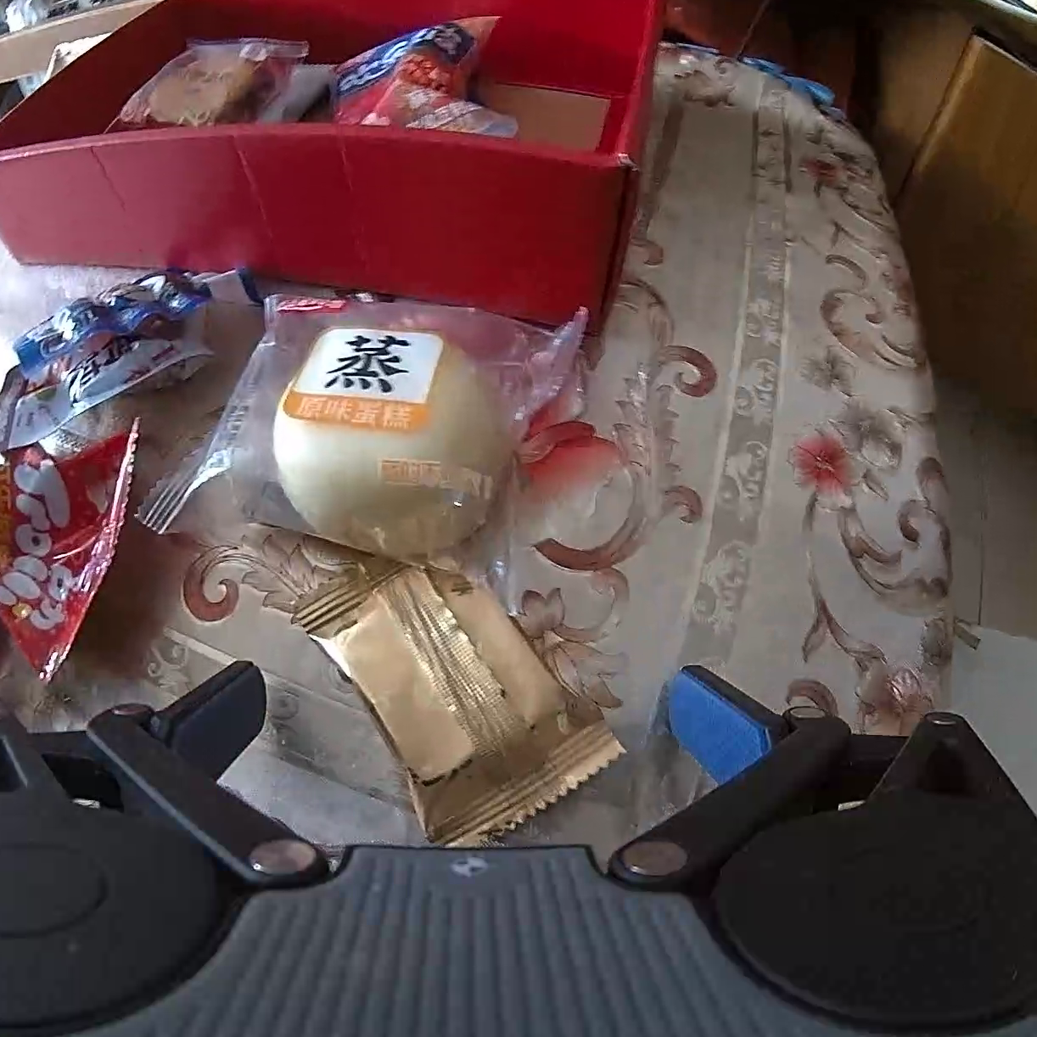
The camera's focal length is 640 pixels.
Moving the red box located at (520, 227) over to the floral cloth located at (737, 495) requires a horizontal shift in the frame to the right.
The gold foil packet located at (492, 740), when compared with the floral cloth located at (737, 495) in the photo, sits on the left.
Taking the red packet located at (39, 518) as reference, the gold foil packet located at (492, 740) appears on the right side in the photo.
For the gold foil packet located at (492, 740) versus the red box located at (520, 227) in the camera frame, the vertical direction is down.
